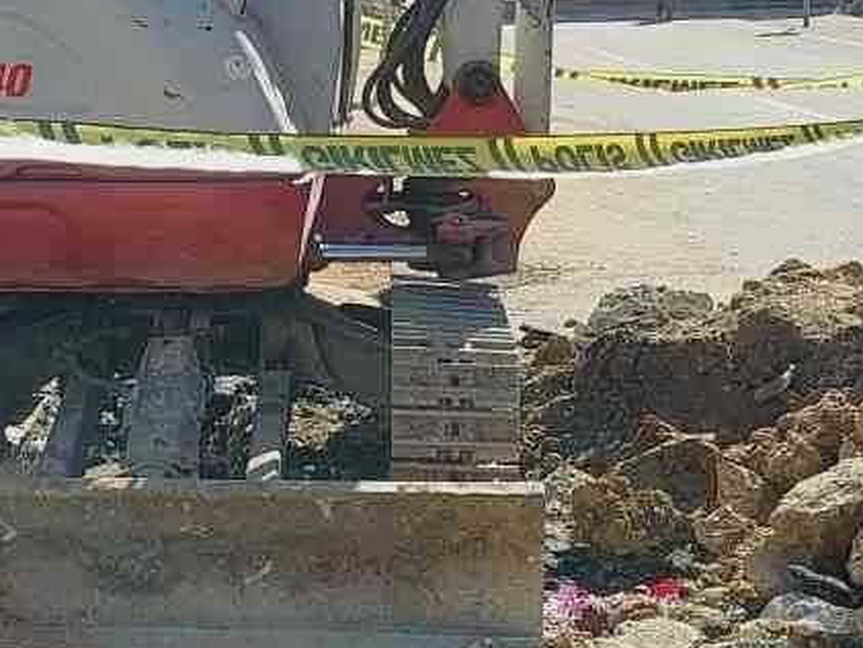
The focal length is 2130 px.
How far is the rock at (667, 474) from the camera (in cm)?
602.3
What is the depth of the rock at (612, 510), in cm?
574.6
